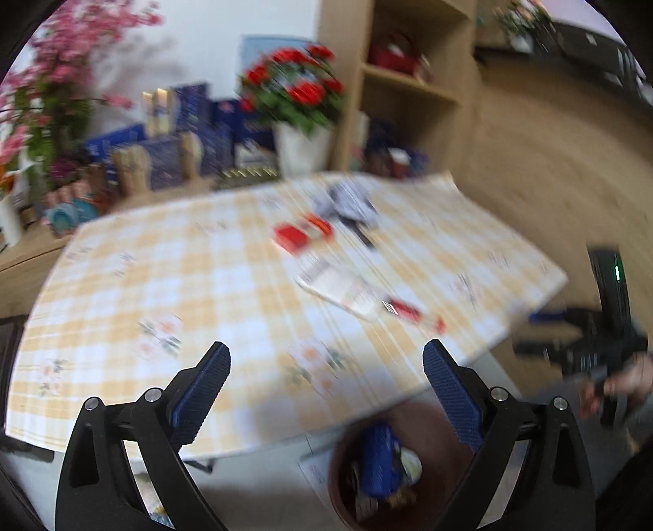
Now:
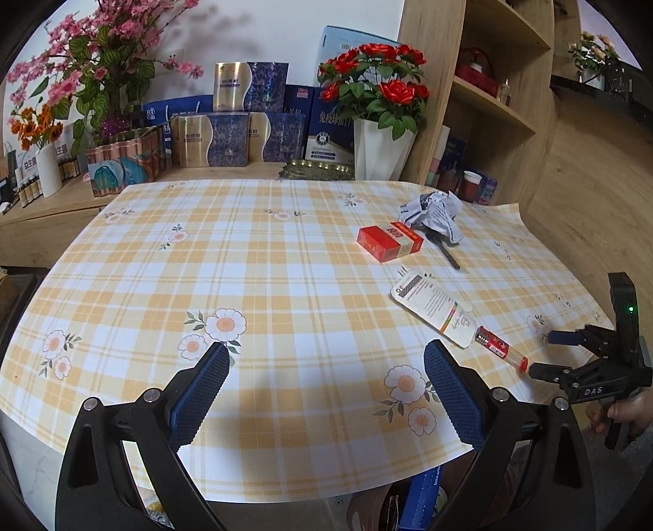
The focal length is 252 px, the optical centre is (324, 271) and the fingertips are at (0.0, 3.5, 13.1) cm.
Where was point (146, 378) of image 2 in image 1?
[116, 379]
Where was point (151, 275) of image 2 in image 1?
[110, 300]
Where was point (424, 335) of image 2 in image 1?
[330, 313]
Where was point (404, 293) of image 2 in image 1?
[310, 279]
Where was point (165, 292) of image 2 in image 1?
[121, 311]
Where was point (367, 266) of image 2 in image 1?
[280, 260]
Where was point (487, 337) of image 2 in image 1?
[397, 306]
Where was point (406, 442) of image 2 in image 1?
[313, 403]
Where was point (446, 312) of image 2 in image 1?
[350, 290]
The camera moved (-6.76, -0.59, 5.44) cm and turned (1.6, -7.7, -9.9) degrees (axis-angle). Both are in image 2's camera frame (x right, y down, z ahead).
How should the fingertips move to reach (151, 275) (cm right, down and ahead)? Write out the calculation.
In image 1: (110, 300)
Lens distortion: too large to triangulate
Depth by eye ~ 24.6 cm
Right of the camera ~ -20.4 cm
Down from the camera ~ 0.5 cm
Offset = (right, down, depth) - fingertips = (-20.4, 0.5, 24.6) - (0.0, 3.5, 13.1) = (-20.4, -3.0, 11.5) cm
Is that point where the fingertips would close? no
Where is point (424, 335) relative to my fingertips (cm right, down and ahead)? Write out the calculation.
In image 1: (330, 313)
Lens distortion: too large to triangulate
Depth by eye ~ 24.5 cm
Right of the camera ~ 10.5 cm
Down from the camera ~ 6.7 cm
Offset = (right, down, depth) - fingertips = (10.5, 6.7, 24.5) - (0.0, 3.5, 13.1) = (10.5, 3.2, 11.4) cm
Is that point where the fingertips would close? no
